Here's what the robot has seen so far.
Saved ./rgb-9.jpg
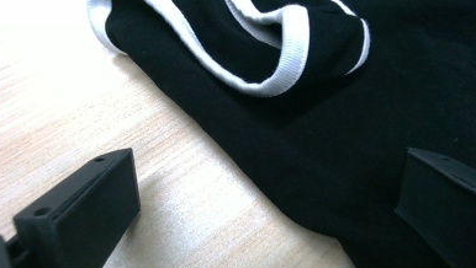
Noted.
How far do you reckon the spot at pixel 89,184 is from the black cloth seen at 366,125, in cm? around 9.4 cm
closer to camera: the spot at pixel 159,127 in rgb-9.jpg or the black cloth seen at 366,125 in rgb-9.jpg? the black cloth seen at 366,125 in rgb-9.jpg
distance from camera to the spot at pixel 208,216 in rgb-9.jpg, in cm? around 10.4 cm
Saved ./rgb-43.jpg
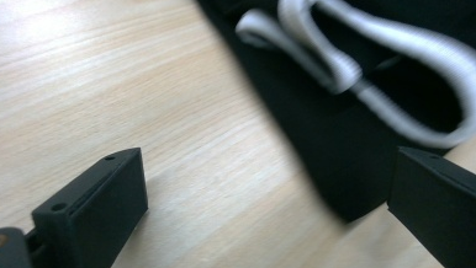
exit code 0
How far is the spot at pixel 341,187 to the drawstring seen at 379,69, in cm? around 7.3 cm
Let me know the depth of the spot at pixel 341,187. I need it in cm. around 11.5 cm
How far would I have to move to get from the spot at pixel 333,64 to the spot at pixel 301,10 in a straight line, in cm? around 3.0 cm
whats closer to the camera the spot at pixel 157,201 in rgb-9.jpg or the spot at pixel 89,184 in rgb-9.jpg the spot at pixel 89,184 in rgb-9.jpg
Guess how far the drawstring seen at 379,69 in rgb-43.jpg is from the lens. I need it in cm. around 14.4 cm
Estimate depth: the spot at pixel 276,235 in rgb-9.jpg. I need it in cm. around 10.0 cm
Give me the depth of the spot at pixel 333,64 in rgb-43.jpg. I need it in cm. around 12.8 cm
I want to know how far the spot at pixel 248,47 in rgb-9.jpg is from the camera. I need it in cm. around 10.7 cm
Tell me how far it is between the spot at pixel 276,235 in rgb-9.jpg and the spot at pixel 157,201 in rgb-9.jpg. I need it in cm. around 4.8 cm
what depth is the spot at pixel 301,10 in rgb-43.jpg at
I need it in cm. around 12.5 cm
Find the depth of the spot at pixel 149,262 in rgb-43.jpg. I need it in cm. around 9.8 cm
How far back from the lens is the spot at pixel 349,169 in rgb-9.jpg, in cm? around 9.3 cm
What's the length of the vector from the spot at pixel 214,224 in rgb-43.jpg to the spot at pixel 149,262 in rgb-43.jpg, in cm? around 2.7 cm
